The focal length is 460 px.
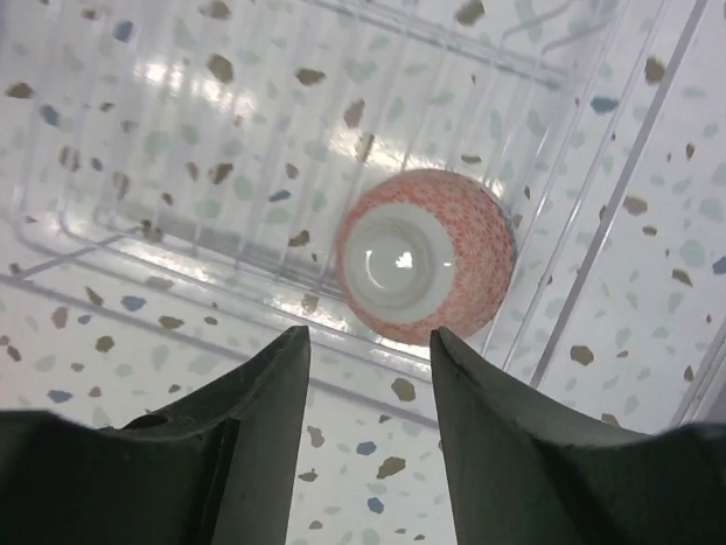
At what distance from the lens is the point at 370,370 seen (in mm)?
352

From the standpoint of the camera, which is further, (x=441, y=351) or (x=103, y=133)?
(x=103, y=133)

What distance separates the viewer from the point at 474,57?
0.313 meters

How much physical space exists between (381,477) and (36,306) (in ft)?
0.991

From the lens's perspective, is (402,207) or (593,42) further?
(593,42)

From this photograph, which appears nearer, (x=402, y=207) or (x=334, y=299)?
(x=402, y=207)

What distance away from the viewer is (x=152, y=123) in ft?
1.085

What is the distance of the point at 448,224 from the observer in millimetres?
253

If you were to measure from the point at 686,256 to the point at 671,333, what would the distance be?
58 millimetres

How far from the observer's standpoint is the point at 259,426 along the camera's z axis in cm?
8.6

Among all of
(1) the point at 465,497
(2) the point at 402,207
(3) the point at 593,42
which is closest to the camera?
(1) the point at 465,497

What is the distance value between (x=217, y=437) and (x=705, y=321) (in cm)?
38.4

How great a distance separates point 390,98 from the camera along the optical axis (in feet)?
1.049

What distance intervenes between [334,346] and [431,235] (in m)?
0.138

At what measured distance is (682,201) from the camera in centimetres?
32.0

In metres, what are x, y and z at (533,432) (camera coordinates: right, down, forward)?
(0.025, 0.024, 0.067)

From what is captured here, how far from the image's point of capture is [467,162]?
0.324m

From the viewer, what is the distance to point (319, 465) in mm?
366

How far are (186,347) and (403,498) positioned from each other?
212mm

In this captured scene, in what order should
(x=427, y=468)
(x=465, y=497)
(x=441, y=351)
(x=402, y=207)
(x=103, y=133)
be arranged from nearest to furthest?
(x=465, y=497) → (x=441, y=351) → (x=402, y=207) → (x=103, y=133) → (x=427, y=468)

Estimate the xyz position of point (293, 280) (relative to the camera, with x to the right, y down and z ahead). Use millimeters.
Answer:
(-52, 6, 344)

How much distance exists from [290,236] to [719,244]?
0.311m

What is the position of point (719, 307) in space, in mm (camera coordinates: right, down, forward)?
(264, 26, 330)
